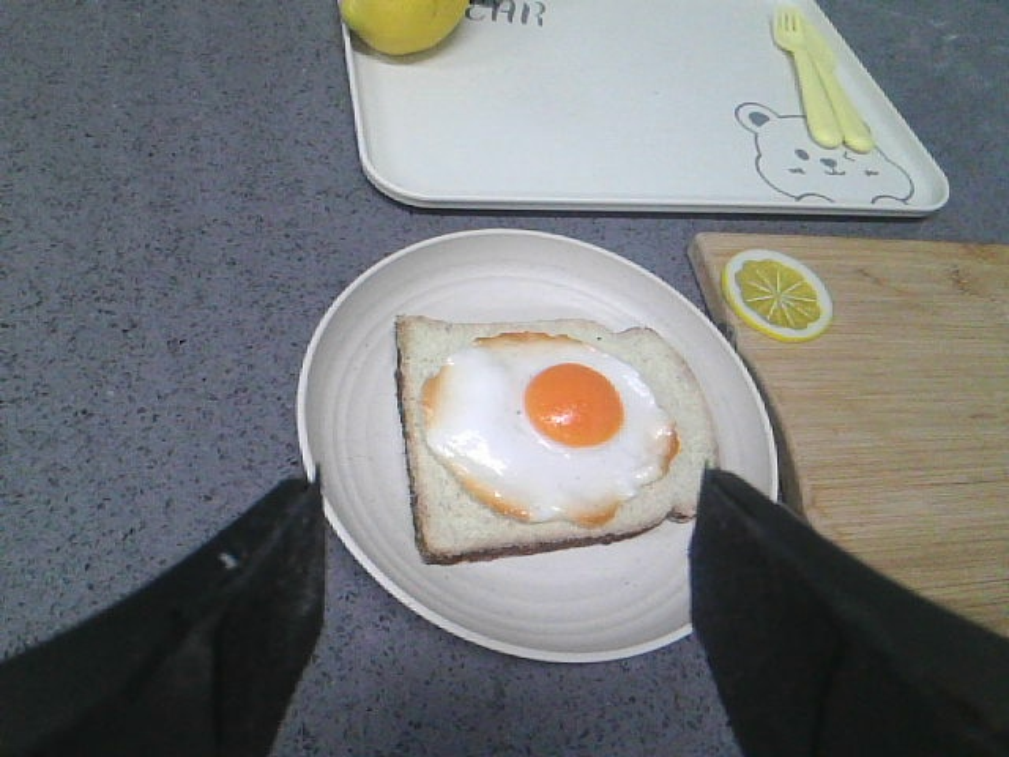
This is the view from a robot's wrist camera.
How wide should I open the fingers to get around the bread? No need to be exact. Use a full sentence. The bread measures 135 mm across.
